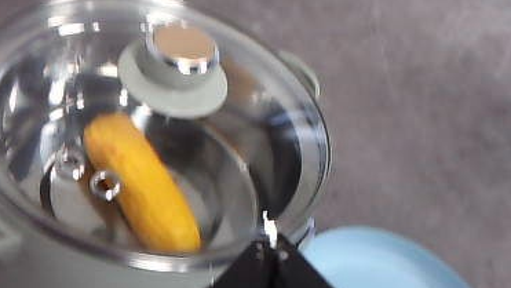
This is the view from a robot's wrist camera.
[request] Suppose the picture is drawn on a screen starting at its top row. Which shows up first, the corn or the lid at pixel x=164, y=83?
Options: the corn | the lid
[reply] the lid
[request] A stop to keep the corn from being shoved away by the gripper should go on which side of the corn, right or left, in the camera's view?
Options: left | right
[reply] left
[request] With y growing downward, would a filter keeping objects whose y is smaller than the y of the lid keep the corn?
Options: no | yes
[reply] no
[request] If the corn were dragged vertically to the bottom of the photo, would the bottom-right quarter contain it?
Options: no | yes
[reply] no
